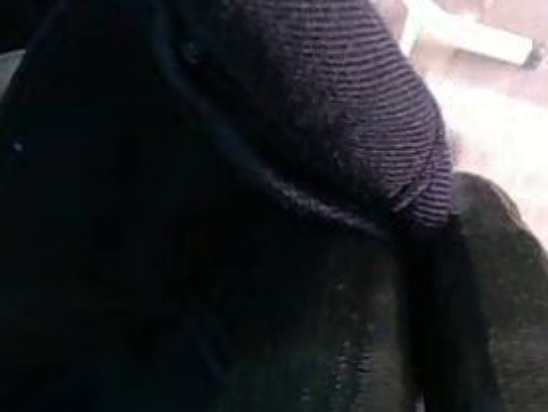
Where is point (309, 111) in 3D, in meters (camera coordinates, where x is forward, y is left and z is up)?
(0.066, -0.003, 0.008)

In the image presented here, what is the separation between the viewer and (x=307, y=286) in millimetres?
67

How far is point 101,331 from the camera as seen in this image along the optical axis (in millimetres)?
124

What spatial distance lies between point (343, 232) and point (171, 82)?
0.02 meters

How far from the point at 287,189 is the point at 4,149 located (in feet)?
0.13

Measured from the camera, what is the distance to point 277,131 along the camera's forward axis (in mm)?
68

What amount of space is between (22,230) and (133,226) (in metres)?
0.01

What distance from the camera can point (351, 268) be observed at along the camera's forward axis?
0.07m

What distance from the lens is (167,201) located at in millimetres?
92

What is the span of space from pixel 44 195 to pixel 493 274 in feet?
0.19

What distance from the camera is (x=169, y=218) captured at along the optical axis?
0.10 m

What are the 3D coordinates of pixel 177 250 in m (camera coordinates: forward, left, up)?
(0.100, 0.011, -0.005)

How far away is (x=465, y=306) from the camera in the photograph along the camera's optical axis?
6.5cm

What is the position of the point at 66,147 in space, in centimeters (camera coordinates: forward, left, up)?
(9.2, 2.2, 0.6)

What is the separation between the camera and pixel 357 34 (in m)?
0.07

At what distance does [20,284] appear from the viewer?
116 millimetres
